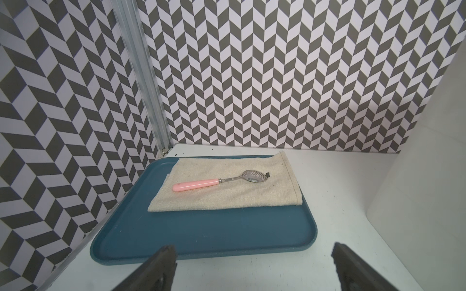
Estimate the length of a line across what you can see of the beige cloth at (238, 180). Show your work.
Actual span ≈ 26.4 cm
Edge pixels: (162, 185), (295, 178)
Span in pixels = √((295 - 162)² + (185 - 178)²) = 133 px
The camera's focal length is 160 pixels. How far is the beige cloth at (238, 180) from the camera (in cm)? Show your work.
Distance from the camera = focal length · actual span / span in pixels = 160 · 26.4 / 133 = 31.8 cm
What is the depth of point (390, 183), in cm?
22.9
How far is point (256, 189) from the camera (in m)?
0.301
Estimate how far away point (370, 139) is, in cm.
49.0
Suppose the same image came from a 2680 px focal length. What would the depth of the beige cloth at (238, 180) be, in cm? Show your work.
Distance from the camera = focal length · actual span / span in pixels = 2680 · 26.4 / 133 = 532.0 cm
